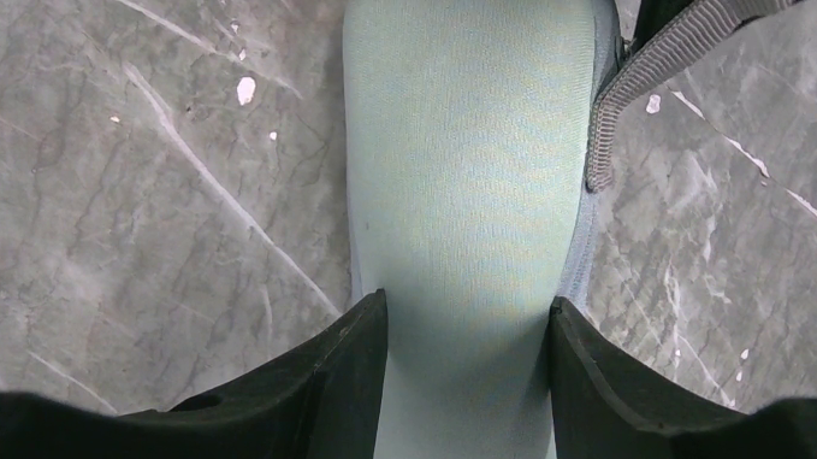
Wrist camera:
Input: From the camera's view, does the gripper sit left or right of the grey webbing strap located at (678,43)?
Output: left
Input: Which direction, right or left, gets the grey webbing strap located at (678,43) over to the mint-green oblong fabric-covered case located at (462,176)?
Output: left
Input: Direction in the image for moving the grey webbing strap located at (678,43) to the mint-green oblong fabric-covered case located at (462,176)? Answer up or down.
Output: down
